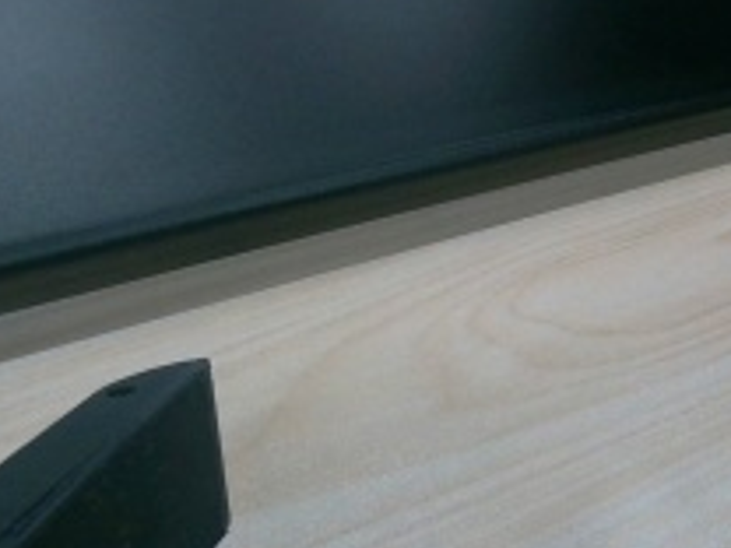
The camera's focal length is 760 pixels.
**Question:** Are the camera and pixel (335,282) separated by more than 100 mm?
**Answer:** yes

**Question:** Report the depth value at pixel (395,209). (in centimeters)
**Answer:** 27.8

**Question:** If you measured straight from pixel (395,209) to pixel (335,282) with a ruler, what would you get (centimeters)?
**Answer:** 4.6

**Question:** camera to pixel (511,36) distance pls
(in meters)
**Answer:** 0.359

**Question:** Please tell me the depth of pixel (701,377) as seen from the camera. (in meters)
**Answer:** 0.214

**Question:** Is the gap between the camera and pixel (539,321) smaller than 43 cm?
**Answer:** yes

